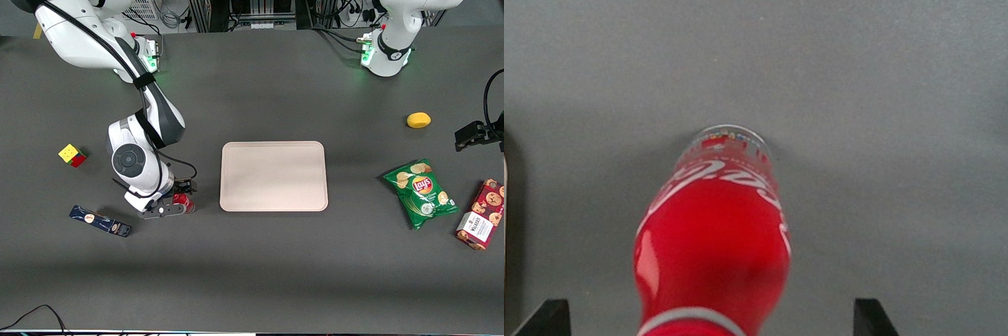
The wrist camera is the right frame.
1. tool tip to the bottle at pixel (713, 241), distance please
Distance is 0.036 m.
